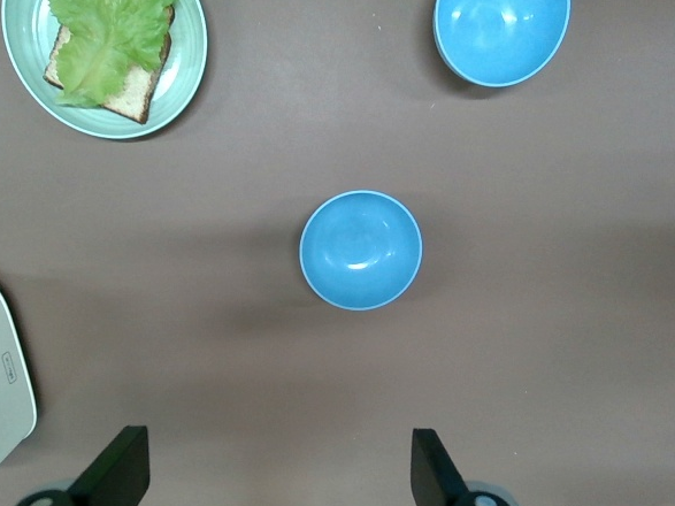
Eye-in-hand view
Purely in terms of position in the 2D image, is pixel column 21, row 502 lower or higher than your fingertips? lower
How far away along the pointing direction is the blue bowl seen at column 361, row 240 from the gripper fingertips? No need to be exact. 37 centimeters
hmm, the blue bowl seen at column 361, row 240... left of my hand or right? right
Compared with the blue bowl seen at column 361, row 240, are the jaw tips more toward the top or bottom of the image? bottom
